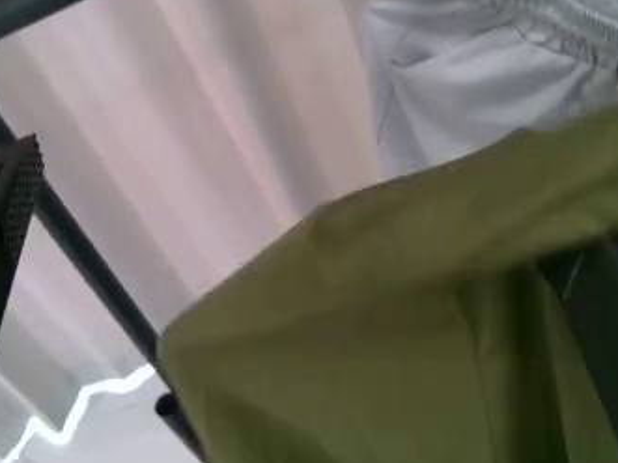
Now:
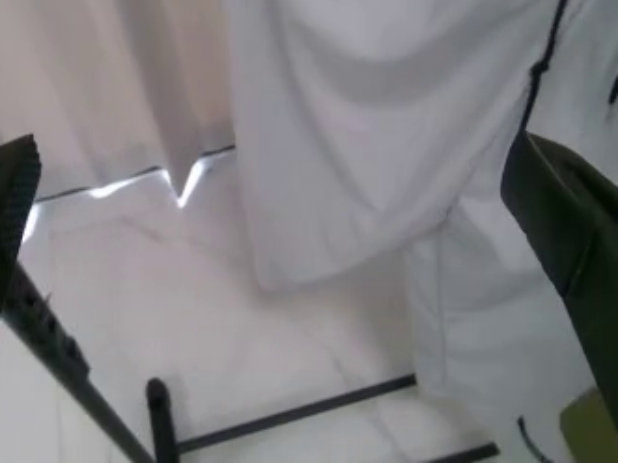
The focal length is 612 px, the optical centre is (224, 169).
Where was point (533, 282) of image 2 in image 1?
out of view
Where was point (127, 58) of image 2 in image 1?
[285, 203]
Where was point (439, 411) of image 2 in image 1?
out of view
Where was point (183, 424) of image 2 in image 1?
out of view
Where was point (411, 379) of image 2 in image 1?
out of view
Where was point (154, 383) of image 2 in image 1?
out of view
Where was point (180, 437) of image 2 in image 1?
out of view
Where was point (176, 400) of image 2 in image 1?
out of view
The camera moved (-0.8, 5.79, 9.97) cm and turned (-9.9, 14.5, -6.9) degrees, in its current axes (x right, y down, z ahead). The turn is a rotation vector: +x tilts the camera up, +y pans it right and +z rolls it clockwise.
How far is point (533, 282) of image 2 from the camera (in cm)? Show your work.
Same point in image 1: out of view, so can't triangulate
Estimated depth ≈ 53.2 cm
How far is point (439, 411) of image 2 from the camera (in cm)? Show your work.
Same point in image 1: out of view, so can't triangulate
Estimated depth ≈ 103.4 cm
